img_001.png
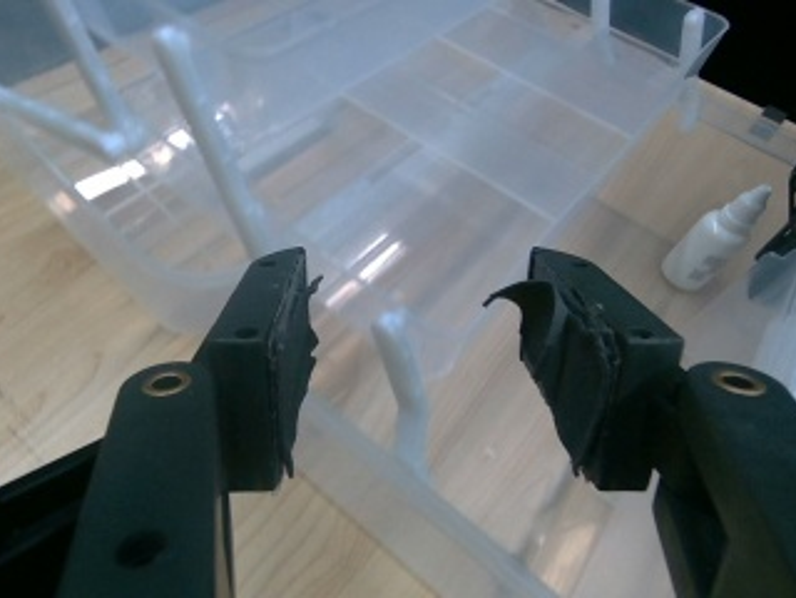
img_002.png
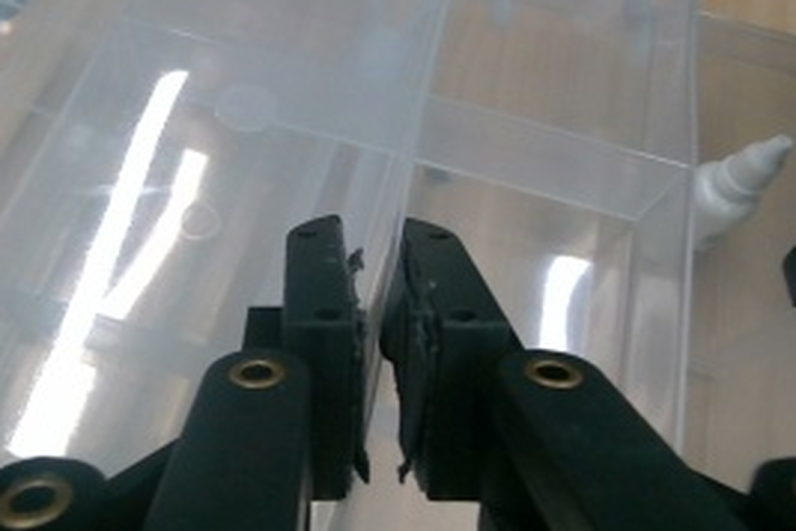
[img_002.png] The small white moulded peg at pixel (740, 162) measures 24 millimetres across.
